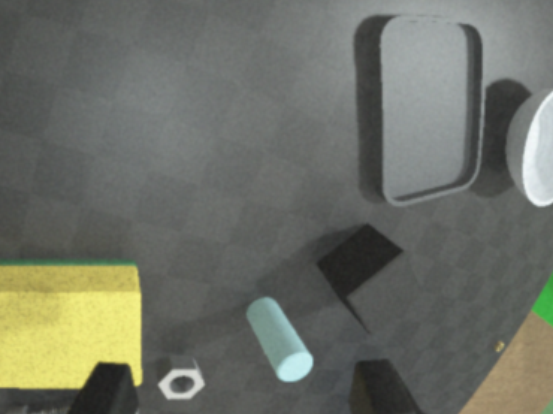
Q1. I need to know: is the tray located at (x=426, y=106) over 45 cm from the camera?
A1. no

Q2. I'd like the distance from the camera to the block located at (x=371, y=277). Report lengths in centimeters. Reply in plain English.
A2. The range from the camera to the block located at (x=371, y=277) is 21.4 cm.

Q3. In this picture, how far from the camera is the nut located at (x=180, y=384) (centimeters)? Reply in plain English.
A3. Along the camera's viewing axis, the nut located at (x=180, y=384) is 23.9 cm out.

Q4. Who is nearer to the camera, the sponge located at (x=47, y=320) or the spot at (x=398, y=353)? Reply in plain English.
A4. Of the spot at (x=398, y=353) and the sponge located at (x=47, y=320), the one nearer the lens is the sponge located at (x=47, y=320).

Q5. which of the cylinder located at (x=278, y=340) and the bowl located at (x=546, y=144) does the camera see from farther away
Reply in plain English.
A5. Depth comparison of the cylinder located at (x=278, y=340) and the bowl located at (x=546, y=144): the farther is the bowl.

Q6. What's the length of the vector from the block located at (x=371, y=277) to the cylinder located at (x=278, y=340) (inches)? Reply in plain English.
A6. The block located at (x=371, y=277) and the cylinder located at (x=278, y=340) are 2.4 in apart.

